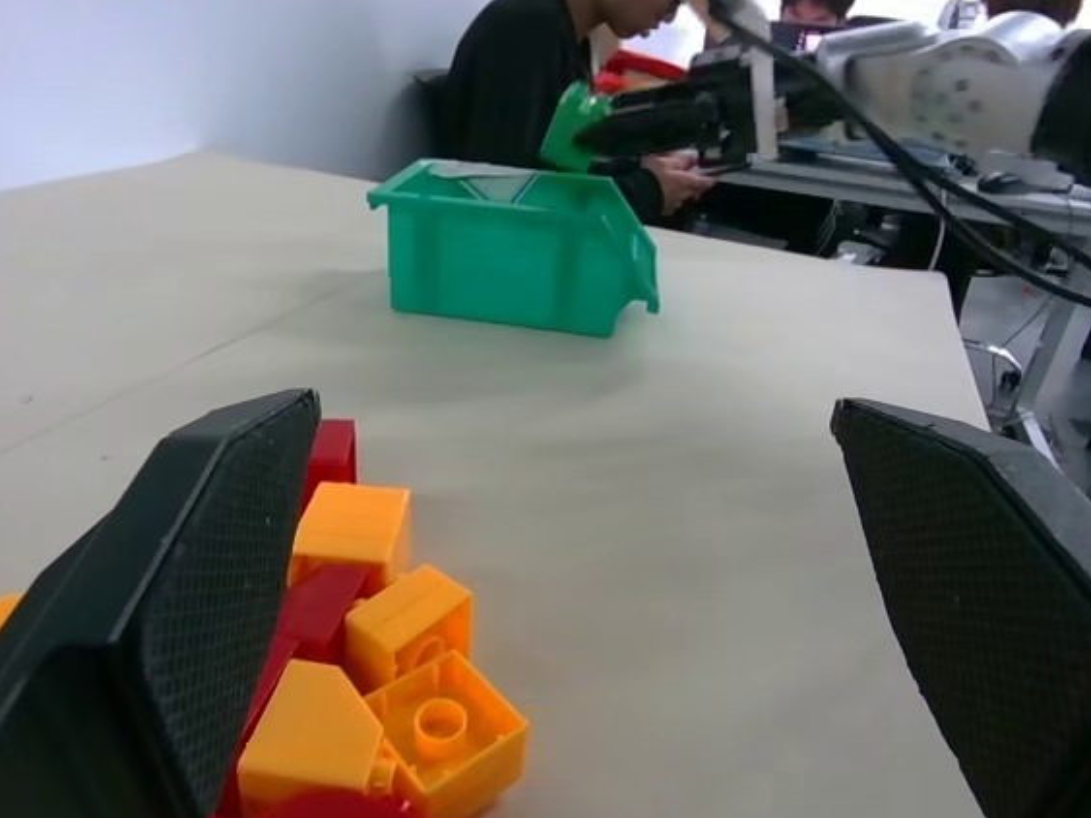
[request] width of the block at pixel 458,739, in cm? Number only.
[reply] 3.5
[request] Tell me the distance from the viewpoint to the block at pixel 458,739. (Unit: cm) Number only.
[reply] 16.6
